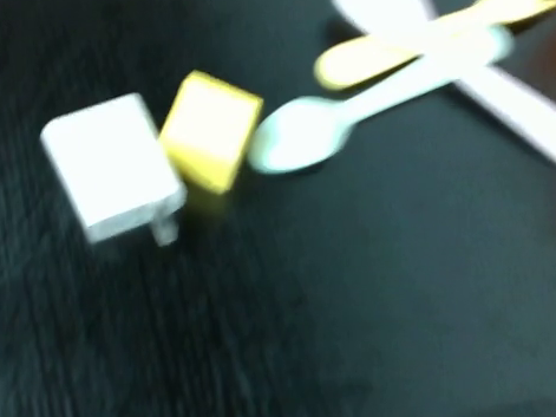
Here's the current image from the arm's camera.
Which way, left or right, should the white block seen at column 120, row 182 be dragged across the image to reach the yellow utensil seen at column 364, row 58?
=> right
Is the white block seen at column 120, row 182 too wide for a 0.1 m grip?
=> No.
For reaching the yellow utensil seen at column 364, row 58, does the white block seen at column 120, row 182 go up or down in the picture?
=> up
